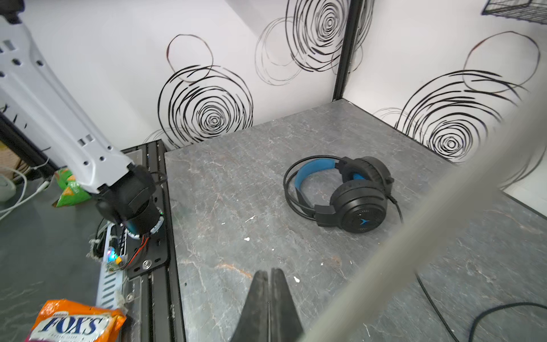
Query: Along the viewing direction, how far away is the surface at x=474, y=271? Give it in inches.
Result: Roughly 13.0 in from the viewpoint.
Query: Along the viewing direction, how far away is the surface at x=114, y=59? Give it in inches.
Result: Roughly 18.9 in from the viewpoint.
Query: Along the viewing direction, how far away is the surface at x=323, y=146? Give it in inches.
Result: Roughly 23.0 in from the viewpoint.
